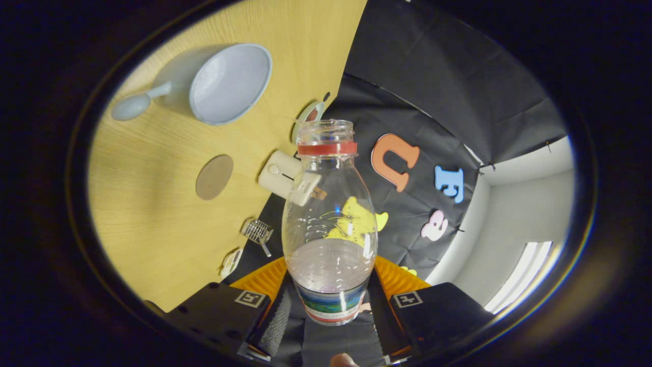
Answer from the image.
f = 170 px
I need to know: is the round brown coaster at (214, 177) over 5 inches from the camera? Yes
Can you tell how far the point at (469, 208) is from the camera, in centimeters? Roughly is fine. 119 centimeters
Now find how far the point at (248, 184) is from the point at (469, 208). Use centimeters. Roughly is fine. 176 centimeters
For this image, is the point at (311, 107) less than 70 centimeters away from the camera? Yes
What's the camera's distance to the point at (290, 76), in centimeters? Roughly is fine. 34 centimeters
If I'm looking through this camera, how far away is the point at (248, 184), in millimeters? 501 millimeters
